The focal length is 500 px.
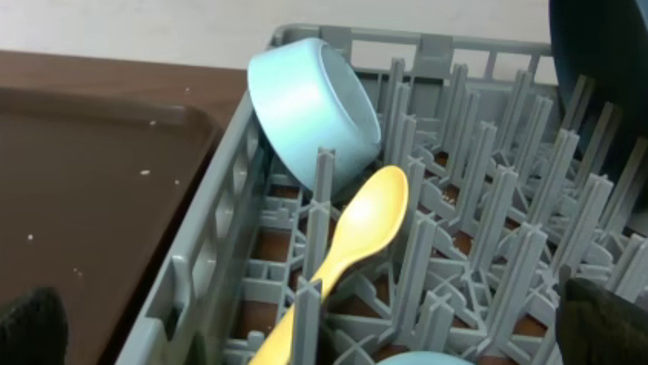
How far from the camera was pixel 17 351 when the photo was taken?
3.22 inches

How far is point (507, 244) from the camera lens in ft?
1.14

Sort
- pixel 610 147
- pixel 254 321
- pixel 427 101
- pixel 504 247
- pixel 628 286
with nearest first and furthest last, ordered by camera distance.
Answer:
1. pixel 628 286
2. pixel 254 321
3. pixel 504 247
4. pixel 610 147
5. pixel 427 101

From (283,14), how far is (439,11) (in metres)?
0.18

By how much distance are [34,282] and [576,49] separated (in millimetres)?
452

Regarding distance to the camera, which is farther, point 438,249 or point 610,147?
point 610,147

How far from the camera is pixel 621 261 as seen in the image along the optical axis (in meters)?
0.26

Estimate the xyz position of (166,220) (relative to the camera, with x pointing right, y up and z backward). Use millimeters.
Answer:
(-113, -27, -355)

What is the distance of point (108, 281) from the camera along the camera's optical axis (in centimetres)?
31.3

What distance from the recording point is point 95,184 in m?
0.39

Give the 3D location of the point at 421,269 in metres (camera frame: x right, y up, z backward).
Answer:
(0.050, -0.045, -0.266)

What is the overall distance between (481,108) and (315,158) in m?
0.24

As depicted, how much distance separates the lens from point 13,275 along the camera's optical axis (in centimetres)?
31.0

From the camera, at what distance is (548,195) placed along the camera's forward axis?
361 millimetres

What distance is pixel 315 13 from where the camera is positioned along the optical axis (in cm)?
56.6

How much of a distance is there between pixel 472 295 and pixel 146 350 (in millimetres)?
207

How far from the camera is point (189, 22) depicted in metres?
0.58

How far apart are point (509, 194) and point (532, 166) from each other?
14.7cm

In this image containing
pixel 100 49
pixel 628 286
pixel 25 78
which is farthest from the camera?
pixel 100 49

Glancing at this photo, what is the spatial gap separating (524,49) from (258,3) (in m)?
0.29

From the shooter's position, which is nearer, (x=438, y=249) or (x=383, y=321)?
(x=383, y=321)

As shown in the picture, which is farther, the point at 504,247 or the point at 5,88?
the point at 5,88

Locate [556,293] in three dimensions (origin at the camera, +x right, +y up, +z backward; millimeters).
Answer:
(144, -68, -321)
